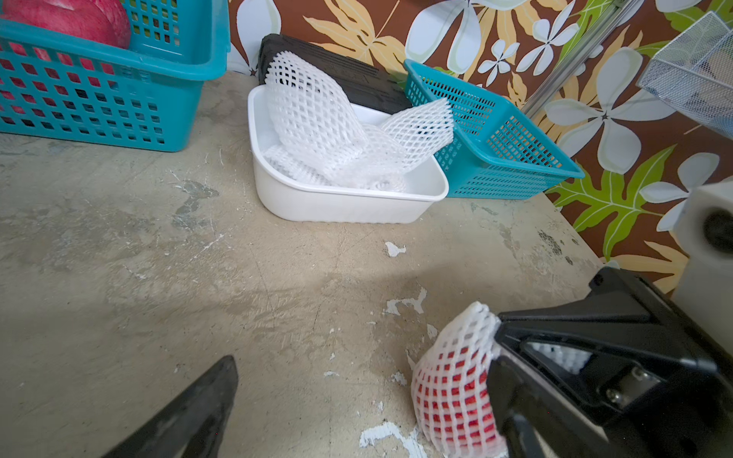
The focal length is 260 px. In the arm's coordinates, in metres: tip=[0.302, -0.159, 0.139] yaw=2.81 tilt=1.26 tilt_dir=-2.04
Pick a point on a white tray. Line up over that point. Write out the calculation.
White tray: at (296, 201)
Going straight down, the gripper lands at: (290, 426)
Gap right in the image: about -0.036 m (as if seen from straight overhead; perspective puts the point's pixel right of the landing spot)
Gap up in the image: about 0.157 m
Image right, in the arm's axes = (cos(yaw), sin(yaw)) = (cos(2.81), sin(2.81)) = (-0.946, 0.326)
Image up, in the arm's axes = (-sin(yaw), cos(yaw)) = (-0.326, -0.946)
Move = gap right * image right + gap up * image up = -0.036 * (-0.946, 0.326) + 0.157 * (-0.326, -0.946) = (-0.017, -0.160) m
Target = tip + move = (0.302, -0.159) + (-0.017, -0.160) = (0.285, -0.319) m
Distance to move = sqrt((-0.017)^2 + (-0.160)^2) = 0.161 m
Lined up to begin with (within 0.02 m)? 0.161 >= 0.02, so no
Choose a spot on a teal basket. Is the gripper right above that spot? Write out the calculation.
Teal basket: at (80, 89)
Going straight down, the gripper lands at: (290, 426)
Gap right in the image: about -0.208 m
Gap up in the image: about 0.173 m
Image right, in the arm's axes = (cos(yaw), sin(yaw)) = (cos(2.81), sin(2.81)) = (-0.946, 0.326)
Image up, in the arm's axes = (-sin(yaw), cos(yaw)) = (-0.326, -0.946)
Move = gap right * image right + gap up * image up = -0.208 * (-0.946, 0.326) + 0.173 * (-0.326, -0.946) = (0.140, -0.231) m
Target = tip + move = (0.302, -0.159) + (0.140, -0.231) = (0.442, -0.390) m
Distance to move = sqrt(0.140^2 + (-0.231)^2) = 0.270 m
Lined up (within 0.02 m)? 0.270 >= 0.02, so no
